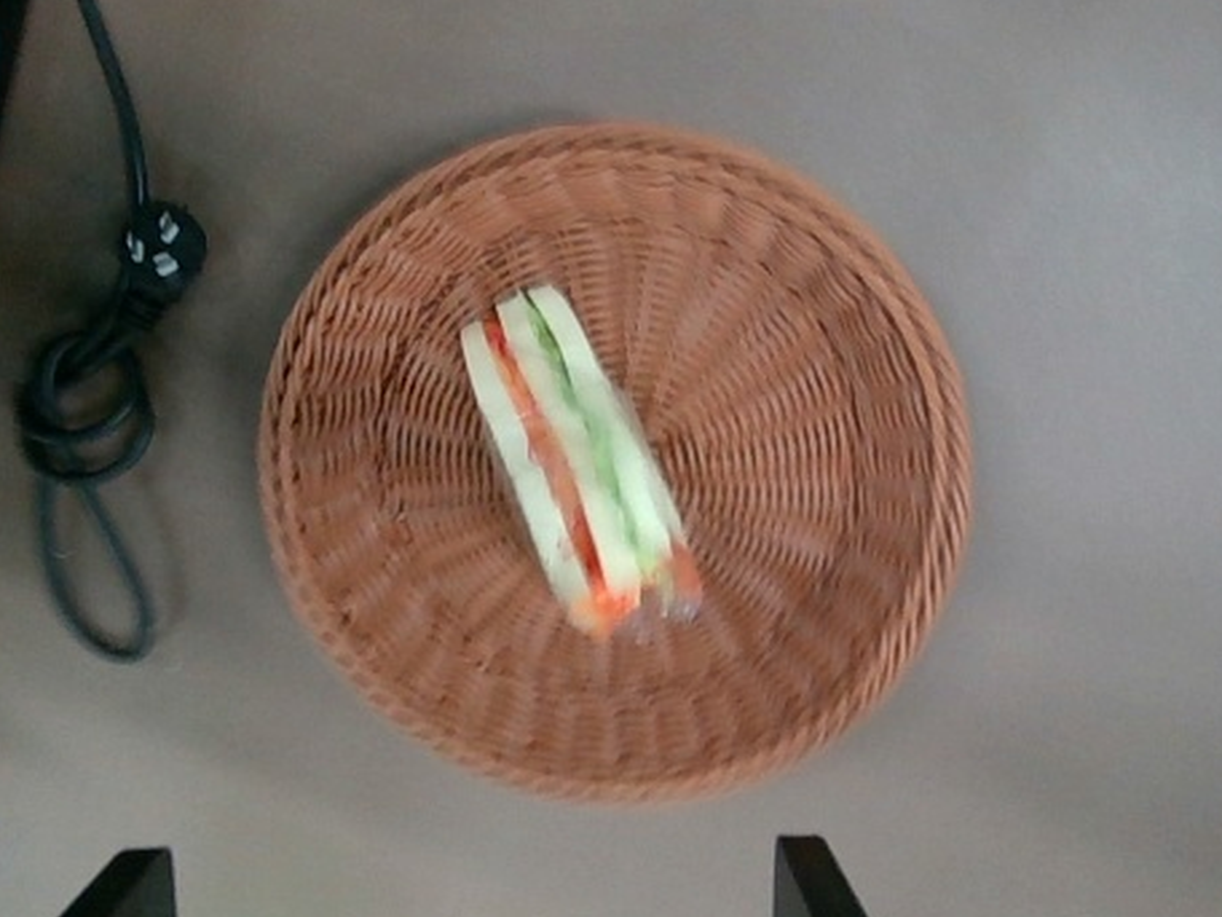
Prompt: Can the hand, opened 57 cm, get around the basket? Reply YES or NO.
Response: YES.

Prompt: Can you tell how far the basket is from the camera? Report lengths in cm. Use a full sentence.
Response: From where the picture was taken, the basket is about 44 cm away.

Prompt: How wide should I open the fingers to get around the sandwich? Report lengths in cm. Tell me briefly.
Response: The width of the sandwich is 5 cm.

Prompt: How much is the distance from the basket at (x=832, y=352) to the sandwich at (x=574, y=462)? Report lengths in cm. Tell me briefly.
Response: From the basket to the sandwich it is 12 cm.

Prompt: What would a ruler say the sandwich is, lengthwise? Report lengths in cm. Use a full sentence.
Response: A ruler laid along the sandwich would read about 14 cm.

